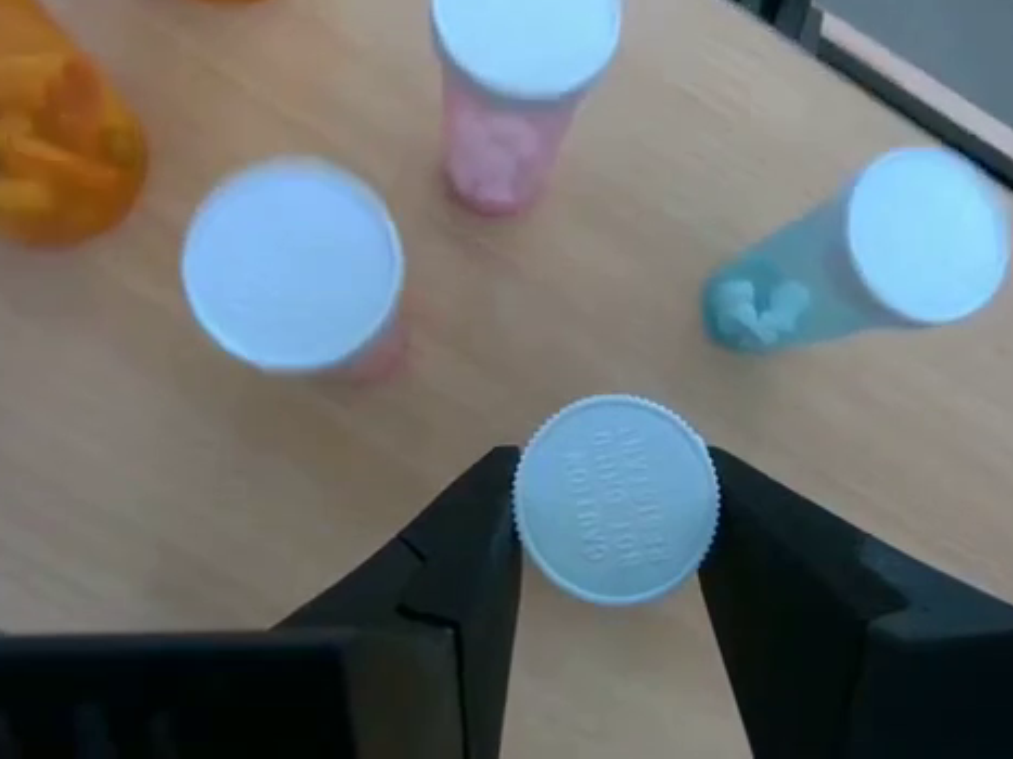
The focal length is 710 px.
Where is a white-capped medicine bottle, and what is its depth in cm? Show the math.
Pixel: (617, 499)
Endpoints: (616, 395), (616, 603)
Apparent size = 603 - 395 = 208 px
True size ≈ 2.4 cm
Distance = focal length × true size / apparent size = 710 × 2.4 / 208 = 8.2 cm
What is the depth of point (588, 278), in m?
0.16
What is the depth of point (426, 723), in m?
0.05
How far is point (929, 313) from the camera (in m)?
0.10
